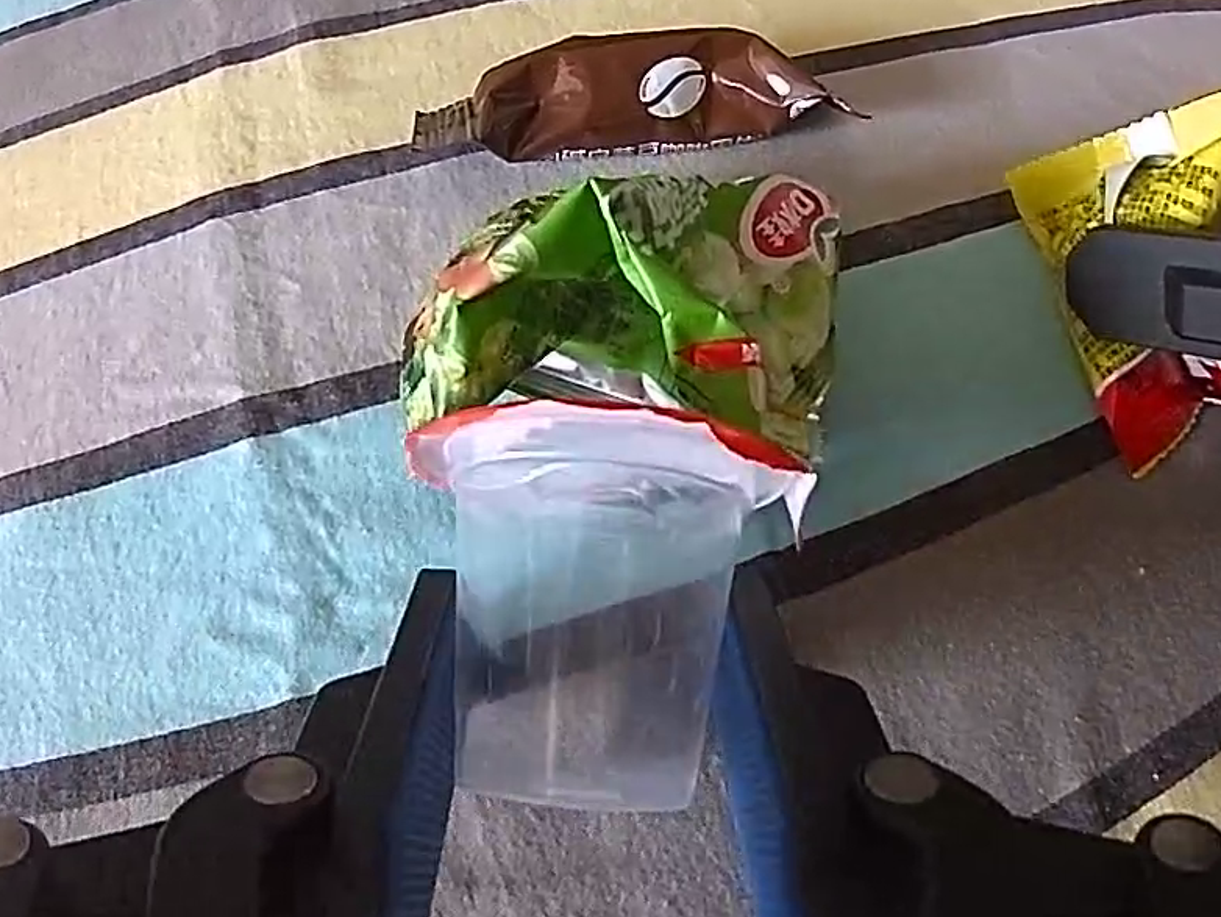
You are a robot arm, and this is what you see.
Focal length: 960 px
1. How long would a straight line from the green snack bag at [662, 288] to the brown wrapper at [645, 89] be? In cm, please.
About 7.5 cm.
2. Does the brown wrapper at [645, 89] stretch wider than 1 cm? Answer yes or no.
Yes.
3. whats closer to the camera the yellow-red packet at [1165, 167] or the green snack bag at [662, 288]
The green snack bag.
